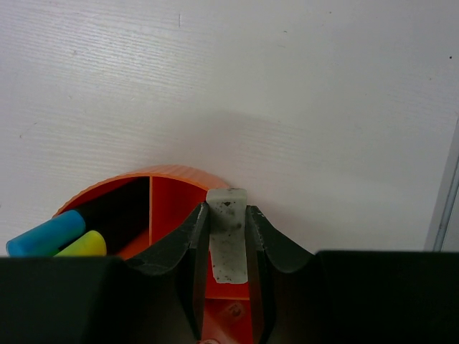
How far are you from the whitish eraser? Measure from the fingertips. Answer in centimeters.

1.8 cm

